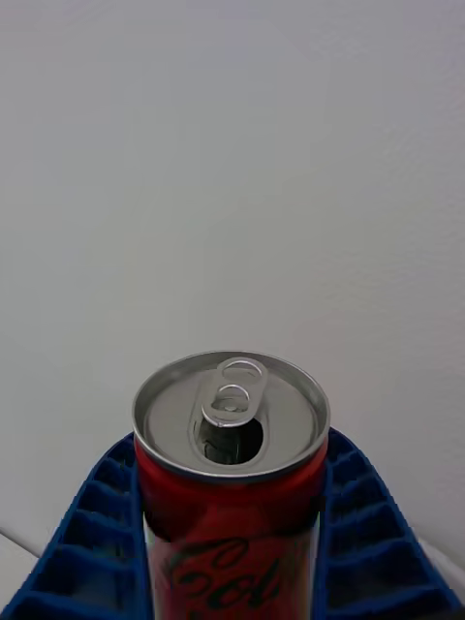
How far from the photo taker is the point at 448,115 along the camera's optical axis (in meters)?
0.23

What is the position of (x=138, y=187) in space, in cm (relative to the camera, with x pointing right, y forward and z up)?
(-7.5, 30.6, 10.0)

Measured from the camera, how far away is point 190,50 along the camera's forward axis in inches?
10.30

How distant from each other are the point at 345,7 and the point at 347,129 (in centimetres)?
6.8

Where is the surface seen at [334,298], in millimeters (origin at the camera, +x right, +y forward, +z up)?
(77, 284, 9)

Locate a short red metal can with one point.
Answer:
[231,484]

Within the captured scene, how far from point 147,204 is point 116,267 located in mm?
65

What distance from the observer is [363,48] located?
0.23 m

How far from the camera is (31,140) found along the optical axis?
32.3 centimetres

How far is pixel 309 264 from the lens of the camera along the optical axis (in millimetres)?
282

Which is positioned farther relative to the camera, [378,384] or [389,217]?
[378,384]

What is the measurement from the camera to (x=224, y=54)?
256 mm

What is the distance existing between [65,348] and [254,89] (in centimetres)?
29.4

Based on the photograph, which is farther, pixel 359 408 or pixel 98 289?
pixel 98 289

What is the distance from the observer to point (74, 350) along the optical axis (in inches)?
15.06

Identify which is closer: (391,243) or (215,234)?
(391,243)

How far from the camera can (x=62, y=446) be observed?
0.43 m

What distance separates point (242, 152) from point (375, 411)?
22.2cm
